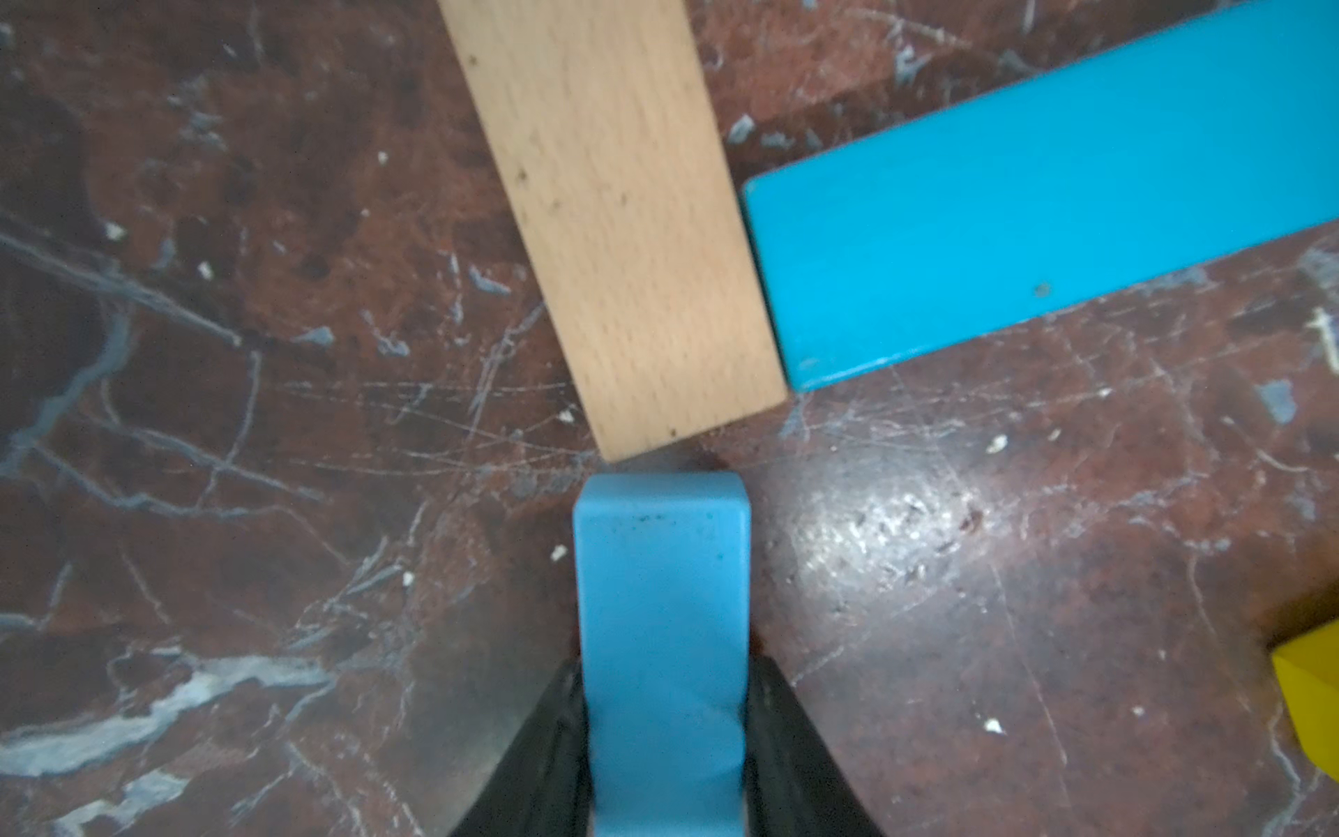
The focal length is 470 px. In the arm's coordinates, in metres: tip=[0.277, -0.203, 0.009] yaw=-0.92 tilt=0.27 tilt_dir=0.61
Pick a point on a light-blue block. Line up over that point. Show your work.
Light-blue block: pixel (658, 616)
Where the gripper would land: (666, 681)
Gap right in the image ≈ -0.001 m
Gap up in the image ≈ 0.021 m
Image right, in the arm's axes = (cos(yaw), sin(yaw)) = (cos(-0.92), sin(-0.92)) = (0.606, -0.796)
Image up, in the arm's axes = (-sin(yaw), cos(yaw)) = (0.796, 0.606)
Move = gap right * image right + gap up * image up = -0.001 * (0.606, -0.796) + 0.021 * (0.796, 0.606) = (0.016, 0.014) m
New position = tip + move = (0.277, -0.203) + (0.016, 0.014) = (0.293, -0.189) m
Length of the move = sqrt(0.016^2 + 0.014^2) = 0.021 m
Lined up before moving (within 0.02 m)? 0.021 >= 0.02, so no
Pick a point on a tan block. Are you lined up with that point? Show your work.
Tan block: pixel (623, 217)
Where the gripper would land: (666, 681)
Gap right in the image ≈ -0.006 m
Gap up in the image ≈ 0.080 m
Image right, in the arm's axes = (cos(yaw), sin(yaw)) = (cos(-0.92), sin(-0.92)) = (0.606, -0.796)
Image up, in the arm's axes = (-sin(yaw), cos(yaw)) = (0.796, 0.606)
Move = gap right * image right + gap up * image up = -0.006 * (0.606, -0.796) + 0.080 * (0.796, 0.606) = (0.060, 0.053) m
New position = tip + move = (0.277, -0.203) + (0.060, 0.053) = (0.337, -0.150) m
Length of the move = sqrt(0.060^2 + 0.053^2) = 0.080 m
Lined up (within 0.02 m)? 0.080 >= 0.02, so no
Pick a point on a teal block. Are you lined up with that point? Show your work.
Teal block: pixel (1013, 194)
Where the gripper would land: (666, 681)
Gap right in the image ≈ 0.048 m
Gap up in the image ≈ 0.083 m
Image right, in the arm's axes = (cos(yaw), sin(yaw)) = (cos(-0.92), sin(-0.92)) = (0.606, -0.796)
Image up, in the arm's axes = (-sin(yaw), cos(yaw)) = (0.796, 0.606)
Move = gap right * image right + gap up * image up = 0.048 * (0.606, -0.796) + 0.083 * (0.796, 0.606) = (0.095, 0.012) m
New position = tip + move = (0.277, -0.203) + (0.095, 0.012) = (0.372, -0.191) m
Length of the move = sqrt(0.095^2 + 0.012^2) = 0.096 m
Lined up (within 0.02 m)? 0.096 >= 0.02, so no
